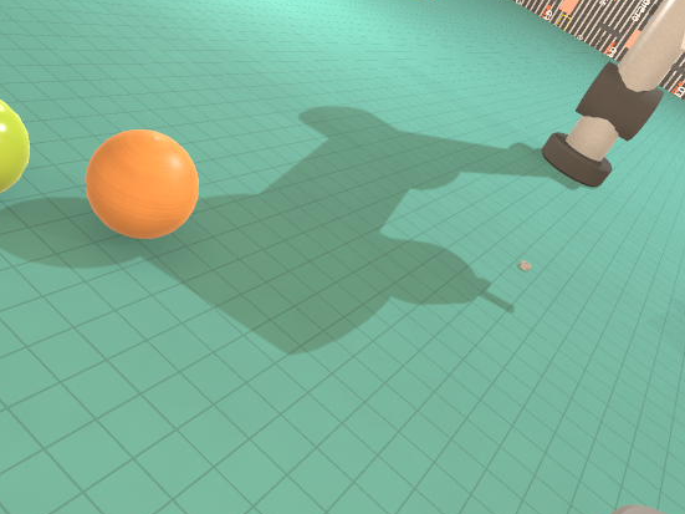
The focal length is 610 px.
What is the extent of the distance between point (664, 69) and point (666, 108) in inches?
59.38

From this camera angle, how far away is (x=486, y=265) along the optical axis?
1.872ft

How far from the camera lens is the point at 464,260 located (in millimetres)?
559

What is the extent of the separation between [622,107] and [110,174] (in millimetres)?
769

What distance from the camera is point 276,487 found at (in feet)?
0.94

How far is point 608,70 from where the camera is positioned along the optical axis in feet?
2.88

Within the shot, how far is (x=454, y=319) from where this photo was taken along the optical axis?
0.47 meters

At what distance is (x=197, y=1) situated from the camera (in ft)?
2.71

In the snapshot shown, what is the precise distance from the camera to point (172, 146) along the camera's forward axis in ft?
1.19

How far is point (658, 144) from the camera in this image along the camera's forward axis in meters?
1.50

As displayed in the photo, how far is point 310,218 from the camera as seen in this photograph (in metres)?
0.50

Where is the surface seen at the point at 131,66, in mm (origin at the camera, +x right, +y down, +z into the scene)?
(-201, -181, 582)

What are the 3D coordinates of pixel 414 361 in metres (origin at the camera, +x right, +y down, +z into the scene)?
(0.049, 0.071, 0.409)

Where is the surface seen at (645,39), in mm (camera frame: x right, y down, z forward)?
(419, -300, 850)

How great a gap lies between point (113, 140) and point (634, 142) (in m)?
1.32
